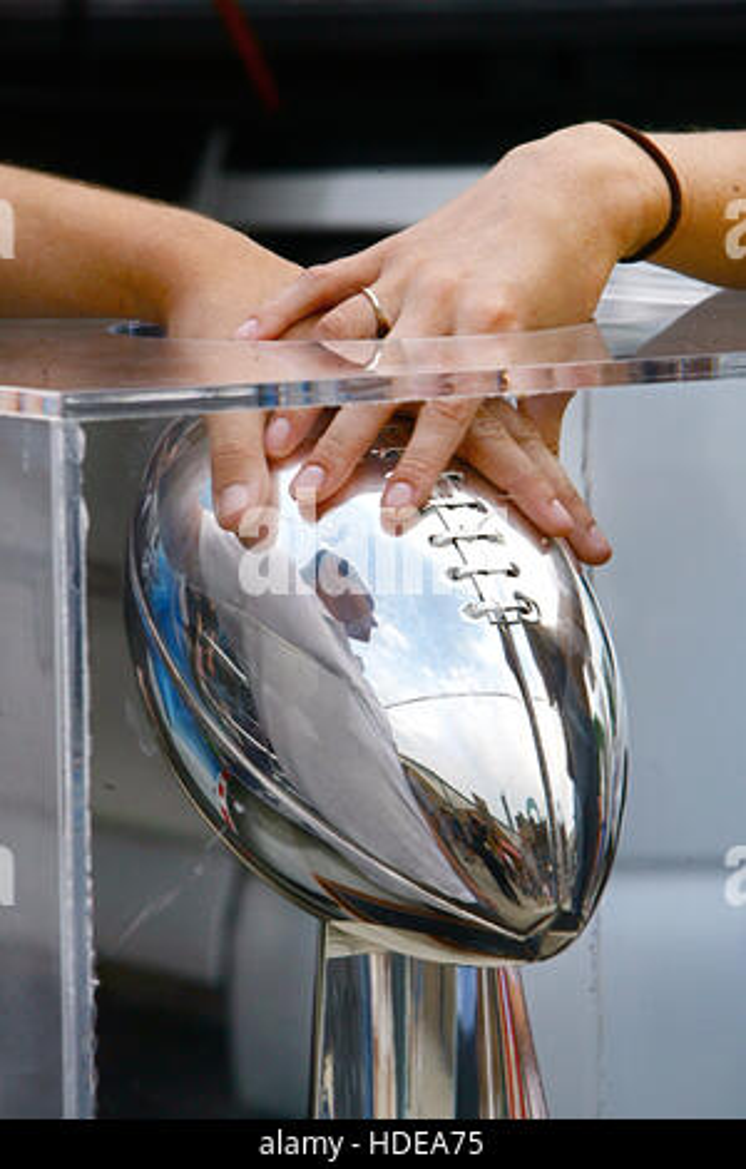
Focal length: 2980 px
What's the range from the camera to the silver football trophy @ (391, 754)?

1.338 m

